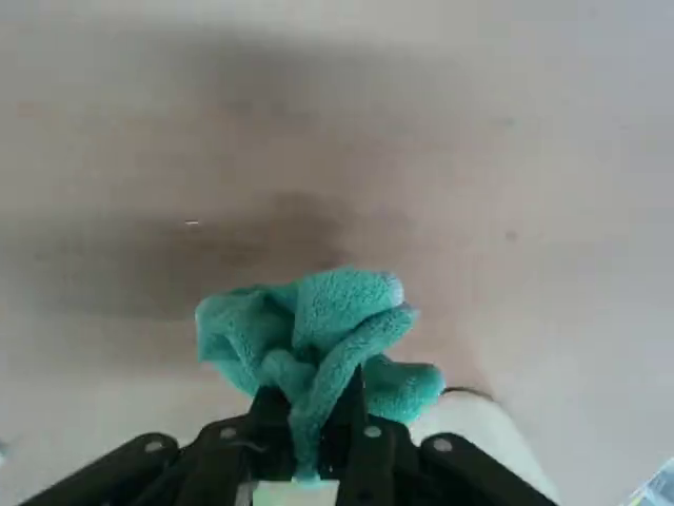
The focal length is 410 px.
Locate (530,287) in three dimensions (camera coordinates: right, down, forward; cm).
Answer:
(15.8, 2.5, 33.8)

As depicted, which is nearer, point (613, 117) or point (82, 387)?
point (613, 117)

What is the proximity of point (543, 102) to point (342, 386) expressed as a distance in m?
0.222

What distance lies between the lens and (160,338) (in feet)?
0.999

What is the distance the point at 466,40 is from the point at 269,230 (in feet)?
0.527

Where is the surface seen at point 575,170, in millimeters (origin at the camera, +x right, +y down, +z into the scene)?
(163, -61, 281)

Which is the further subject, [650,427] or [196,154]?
[650,427]

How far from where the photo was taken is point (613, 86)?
9.89 inches

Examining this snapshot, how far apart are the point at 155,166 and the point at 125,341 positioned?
14.3cm

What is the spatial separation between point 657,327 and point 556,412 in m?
0.140

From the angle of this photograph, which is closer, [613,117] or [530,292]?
[613,117]

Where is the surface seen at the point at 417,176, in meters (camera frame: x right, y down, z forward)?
(0.050, -0.052, 0.264)

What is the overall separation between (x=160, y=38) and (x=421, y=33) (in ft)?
0.439

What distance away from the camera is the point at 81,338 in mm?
293

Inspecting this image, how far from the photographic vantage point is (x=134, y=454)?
0.303ft

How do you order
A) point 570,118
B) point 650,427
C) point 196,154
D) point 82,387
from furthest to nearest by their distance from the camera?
1. point 650,427
2. point 82,387
3. point 570,118
4. point 196,154

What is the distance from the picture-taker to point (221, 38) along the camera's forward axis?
0.203 meters

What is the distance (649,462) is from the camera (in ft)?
1.900

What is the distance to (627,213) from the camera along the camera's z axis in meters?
0.310

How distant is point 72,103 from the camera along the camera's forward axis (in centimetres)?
20.8

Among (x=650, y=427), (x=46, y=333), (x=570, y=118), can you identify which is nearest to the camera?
(x=570, y=118)

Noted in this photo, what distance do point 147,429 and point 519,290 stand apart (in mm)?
346

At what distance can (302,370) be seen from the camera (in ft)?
0.423
